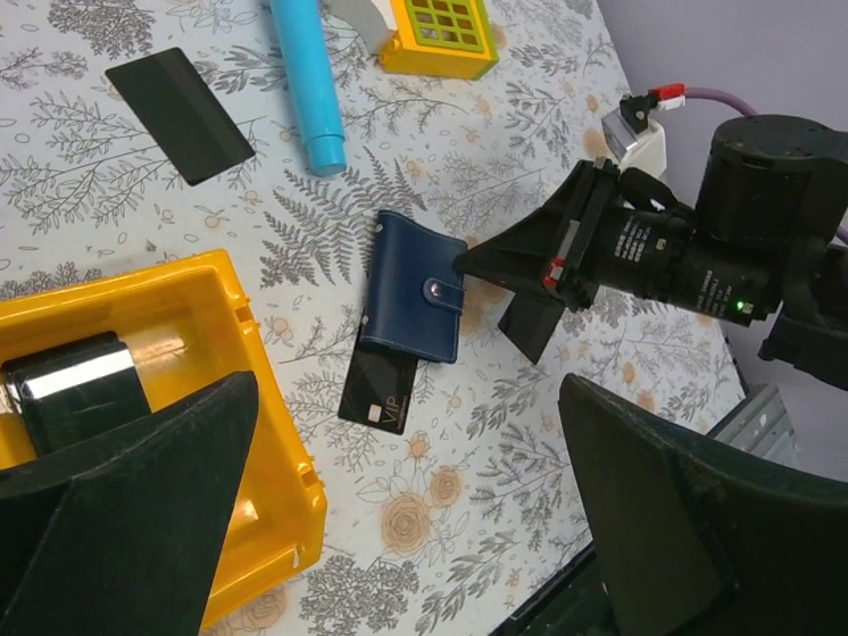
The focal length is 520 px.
Would a gripper starting at the left edge of the image have less or more risk of hitting the yellow bin @ (x=180, y=314) than one at the right edge? -> more
Which word, right or left, makes 'the blue cylinder @ (x=298, y=27) is not to the ___ of the gripper' false from the camera's view? -> left
